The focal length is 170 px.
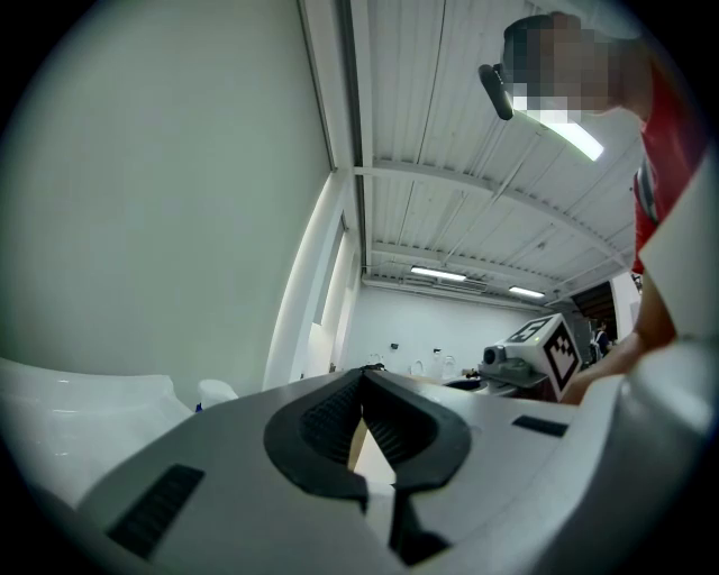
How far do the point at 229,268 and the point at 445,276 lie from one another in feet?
11.197

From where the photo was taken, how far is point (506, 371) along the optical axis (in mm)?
145

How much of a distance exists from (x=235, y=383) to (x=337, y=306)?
1.517 meters

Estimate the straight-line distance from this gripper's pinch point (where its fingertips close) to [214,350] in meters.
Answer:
0.776

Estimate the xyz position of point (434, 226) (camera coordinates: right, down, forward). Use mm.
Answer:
(1171, -964, 2465)

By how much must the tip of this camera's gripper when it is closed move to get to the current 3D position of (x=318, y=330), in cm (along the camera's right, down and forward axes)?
(-52.5, 49.1, 193.6)

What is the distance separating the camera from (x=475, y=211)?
1.944 metres

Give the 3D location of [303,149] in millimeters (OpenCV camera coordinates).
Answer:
(-365, -898, 899)

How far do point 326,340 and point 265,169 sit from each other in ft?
6.034

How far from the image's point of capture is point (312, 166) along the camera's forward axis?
1.085 meters

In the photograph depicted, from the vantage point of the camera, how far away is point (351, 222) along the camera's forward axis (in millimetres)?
2234

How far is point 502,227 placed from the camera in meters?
2.040

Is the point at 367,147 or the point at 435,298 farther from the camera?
the point at 435,298

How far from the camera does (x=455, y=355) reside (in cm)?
386.6

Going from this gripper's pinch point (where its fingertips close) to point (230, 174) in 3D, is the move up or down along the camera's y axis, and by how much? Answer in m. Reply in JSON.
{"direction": "up", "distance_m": 0.477}

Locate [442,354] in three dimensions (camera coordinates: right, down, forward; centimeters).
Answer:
(208.6, 170.9, 390.2)

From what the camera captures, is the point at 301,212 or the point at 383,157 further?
the point at 383,157

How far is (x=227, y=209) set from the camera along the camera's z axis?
0.515m

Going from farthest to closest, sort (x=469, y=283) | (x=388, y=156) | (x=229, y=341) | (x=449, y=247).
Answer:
(x=469, y=283), (x=449, y=247), (x=388, y=156), (x=229, y=341)

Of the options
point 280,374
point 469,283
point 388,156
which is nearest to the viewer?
point 280,374

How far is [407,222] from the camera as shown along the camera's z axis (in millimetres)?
2528

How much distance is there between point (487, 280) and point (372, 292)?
2894mm

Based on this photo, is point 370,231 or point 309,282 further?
point 370,231

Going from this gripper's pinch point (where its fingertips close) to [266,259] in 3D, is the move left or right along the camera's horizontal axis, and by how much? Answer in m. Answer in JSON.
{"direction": "left", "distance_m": 0.509}

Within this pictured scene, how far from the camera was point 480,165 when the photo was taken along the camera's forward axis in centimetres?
133.9

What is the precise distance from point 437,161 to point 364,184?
0.833 metres

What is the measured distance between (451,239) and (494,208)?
940 mm
